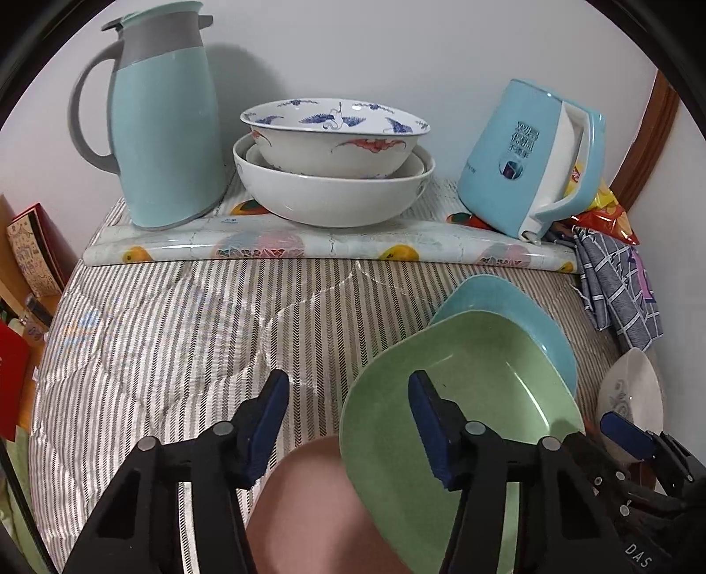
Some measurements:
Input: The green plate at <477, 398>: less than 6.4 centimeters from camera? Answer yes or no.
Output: no
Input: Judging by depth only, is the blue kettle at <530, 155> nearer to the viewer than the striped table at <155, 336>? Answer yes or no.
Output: no
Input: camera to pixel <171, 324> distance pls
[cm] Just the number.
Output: 18.0
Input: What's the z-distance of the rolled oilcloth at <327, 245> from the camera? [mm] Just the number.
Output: 221
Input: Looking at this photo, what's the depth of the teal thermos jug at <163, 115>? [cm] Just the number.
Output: 14.7
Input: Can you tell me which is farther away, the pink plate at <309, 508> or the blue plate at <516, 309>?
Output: blue plate
